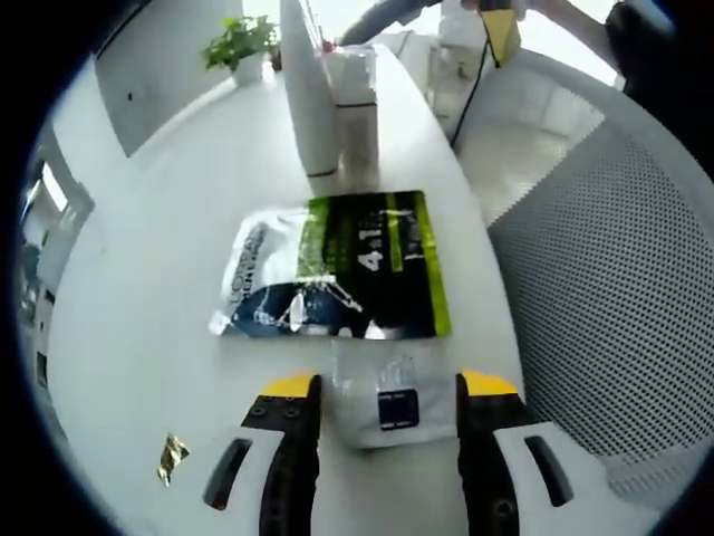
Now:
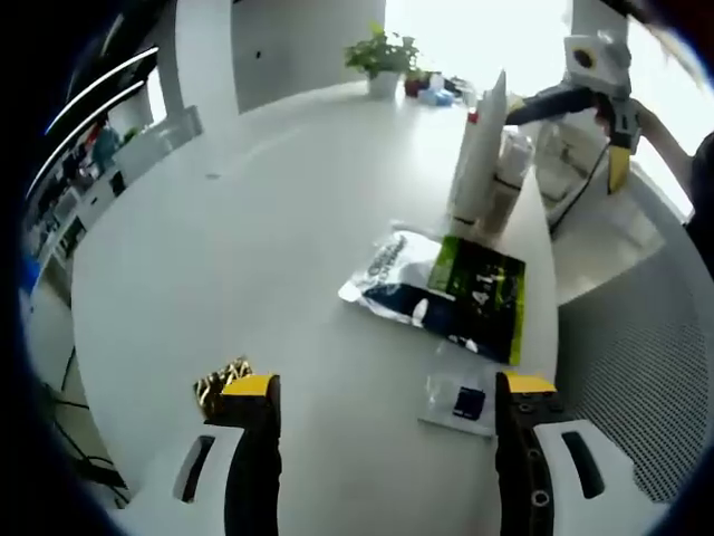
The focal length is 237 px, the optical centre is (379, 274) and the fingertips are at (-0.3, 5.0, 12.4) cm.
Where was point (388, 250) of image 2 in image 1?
[248, 250]
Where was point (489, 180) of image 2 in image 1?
[329, 111]
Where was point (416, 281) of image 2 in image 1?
[284, 275]
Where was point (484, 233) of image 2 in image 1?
[354, 177]
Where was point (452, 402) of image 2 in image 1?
[374, 416]
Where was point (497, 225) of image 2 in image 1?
[363, 159]
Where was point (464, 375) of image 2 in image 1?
[378, 376]
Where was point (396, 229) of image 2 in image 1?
[253, 219]
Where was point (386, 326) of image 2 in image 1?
[268, 347]
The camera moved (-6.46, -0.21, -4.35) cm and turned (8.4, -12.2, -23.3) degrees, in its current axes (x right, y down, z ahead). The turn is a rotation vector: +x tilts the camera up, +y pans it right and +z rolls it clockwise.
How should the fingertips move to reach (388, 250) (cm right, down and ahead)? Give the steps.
Same point in image 1: (248, 250)
Lens distortion: too large to triangulate
Depth by eye ≈ 23.1 cm
Right of the camera = (x − centre x) × depth / focal length = (388 − 379) × 23.1 / 237 = 0.9 cm
Down from the camera = (y − centre y) × depth / focal length = (250 − 274) × 23.1 / 237 = -2.3 cm
From the fingertips = (right, down, depth) − fingertips = (0.9, -2.3, 23.1) − (-0.3, 5.0, 12.4) = (1.2, -7.3, 10.7) cm
Between the fingers? no
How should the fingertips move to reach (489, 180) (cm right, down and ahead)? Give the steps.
Same point in image 1: (329, 111)
Lens distortion: too large to triangulate
Depth by eye ≈ 17.9 cm
Right of the camera ≈ 9.6 cm
Down from the camera ≈ -8.2 cm
From the fingertips = (right, down, depth) − fingertips = (9.6, -8.2, 17.9) − (-0.3, 5.0, 12.4) = (9.9, -13.2, 5.5) cm
Between the fingers? no
